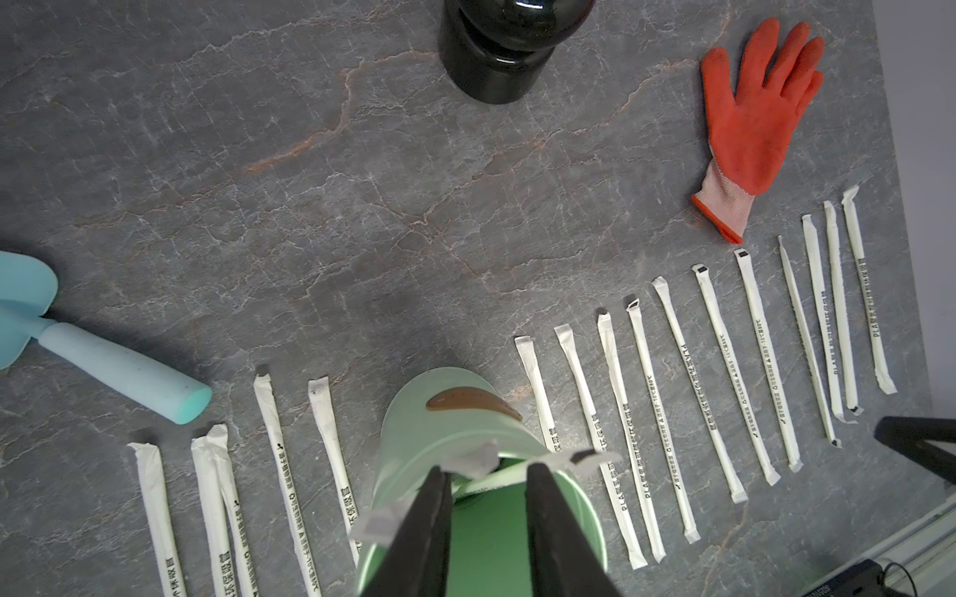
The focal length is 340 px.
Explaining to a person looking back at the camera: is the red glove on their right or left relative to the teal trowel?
Left.

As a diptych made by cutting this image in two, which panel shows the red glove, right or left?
Right.

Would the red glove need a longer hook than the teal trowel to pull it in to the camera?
Yes.

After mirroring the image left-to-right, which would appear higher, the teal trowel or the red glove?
The red glove.

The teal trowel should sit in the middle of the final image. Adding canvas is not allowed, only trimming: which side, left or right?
Right.

